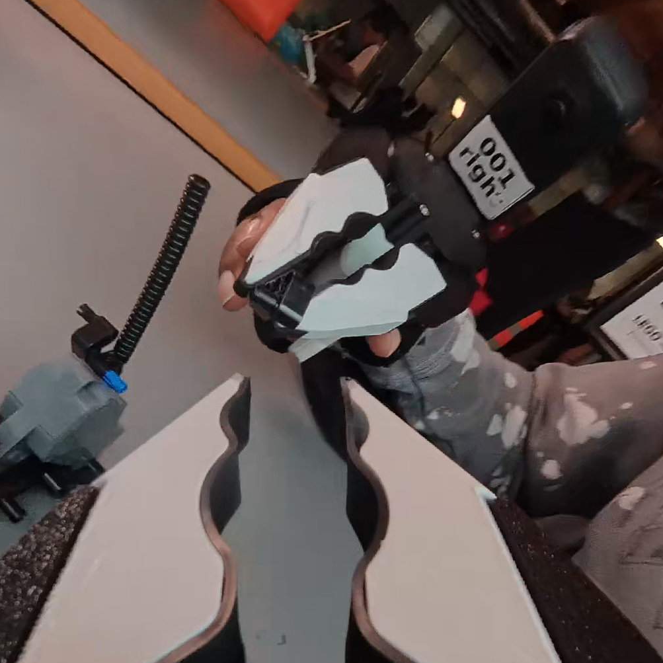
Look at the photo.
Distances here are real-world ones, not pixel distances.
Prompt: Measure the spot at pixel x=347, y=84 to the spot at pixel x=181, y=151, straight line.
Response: 3494 mm

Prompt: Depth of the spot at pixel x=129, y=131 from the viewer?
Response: 537 mm

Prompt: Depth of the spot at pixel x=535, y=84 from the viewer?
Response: 250 mm

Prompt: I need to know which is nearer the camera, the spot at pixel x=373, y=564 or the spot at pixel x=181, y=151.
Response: the spot at pixel x=373, y=564

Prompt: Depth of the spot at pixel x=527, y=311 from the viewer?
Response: 1119 mm

